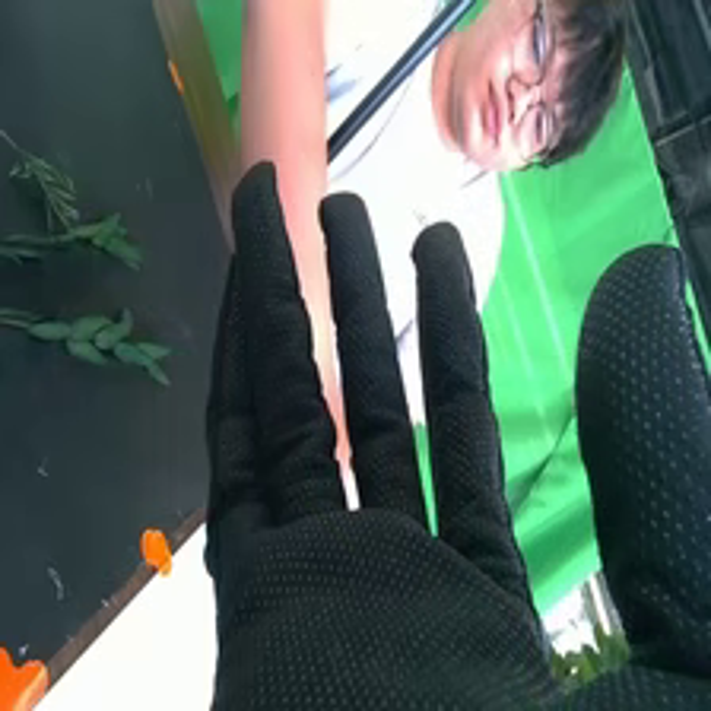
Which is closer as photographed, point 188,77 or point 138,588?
point 138,588

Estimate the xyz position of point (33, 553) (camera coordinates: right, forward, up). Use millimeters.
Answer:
(-154, 168, -53)

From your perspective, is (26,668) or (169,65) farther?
(169,65)

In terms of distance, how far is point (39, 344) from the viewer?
0.647ft

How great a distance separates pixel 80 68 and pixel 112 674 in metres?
0.261

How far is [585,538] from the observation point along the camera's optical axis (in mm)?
1447

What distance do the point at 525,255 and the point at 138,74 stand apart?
1322 millimetres

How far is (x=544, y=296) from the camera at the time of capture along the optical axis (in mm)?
1373

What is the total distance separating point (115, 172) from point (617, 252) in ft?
5.085

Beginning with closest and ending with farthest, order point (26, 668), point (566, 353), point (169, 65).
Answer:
point (26, 668), point (169, 65), point (566, 353)

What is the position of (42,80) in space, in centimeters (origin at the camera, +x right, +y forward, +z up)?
(-22.1, 24.9, 10.7)

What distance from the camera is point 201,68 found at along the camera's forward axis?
50.0cm

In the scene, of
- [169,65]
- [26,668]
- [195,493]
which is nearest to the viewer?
[26,668]

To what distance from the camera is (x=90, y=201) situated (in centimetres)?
25.7

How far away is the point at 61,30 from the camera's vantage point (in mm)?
278

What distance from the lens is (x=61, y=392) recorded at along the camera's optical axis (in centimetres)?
20.1

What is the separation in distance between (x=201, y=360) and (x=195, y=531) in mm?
97

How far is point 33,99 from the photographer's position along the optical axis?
0.777 feet

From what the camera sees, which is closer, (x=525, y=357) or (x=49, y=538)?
(x=49, y=538)

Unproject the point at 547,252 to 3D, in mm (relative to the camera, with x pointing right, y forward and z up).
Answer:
(713, 1349, 214)

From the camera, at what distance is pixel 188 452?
277mm

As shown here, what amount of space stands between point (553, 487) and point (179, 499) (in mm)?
1536

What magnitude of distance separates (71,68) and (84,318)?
131mm
